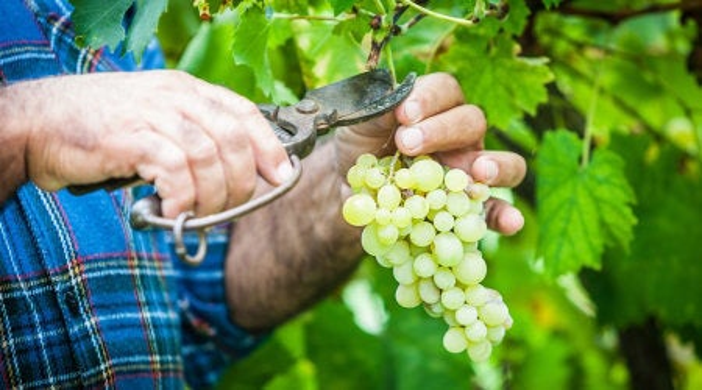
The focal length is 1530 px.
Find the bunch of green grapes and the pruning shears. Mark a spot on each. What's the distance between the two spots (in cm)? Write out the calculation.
Bunch of green grapes: at (429, 244), depth ≈ 94.0 cm
Pruning shears: at (294, 141), depth ≈ 89.7 cm
Difference in the image plane ≈ 10.2 cm
Depth difference = 94.0 - 89.7 = 4.3 cm
Distance = √(difference in the image plane² + depth difference²) = √(10.2² + 4.3²) = 11.1 cm
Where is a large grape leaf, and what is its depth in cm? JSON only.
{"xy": [579, 205], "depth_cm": 117.3}
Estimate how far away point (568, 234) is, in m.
1.163
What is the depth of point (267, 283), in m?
1.379
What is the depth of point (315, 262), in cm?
134.5
